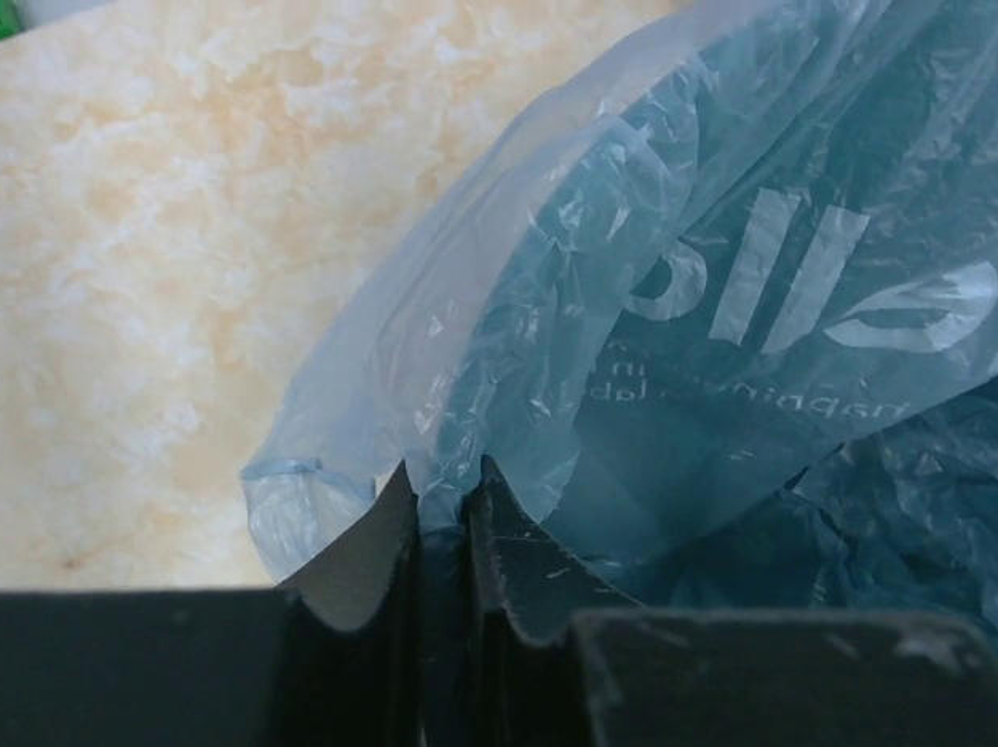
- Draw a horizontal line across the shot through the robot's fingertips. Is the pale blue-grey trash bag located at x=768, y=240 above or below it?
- above
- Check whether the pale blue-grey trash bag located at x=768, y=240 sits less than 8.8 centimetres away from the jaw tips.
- no
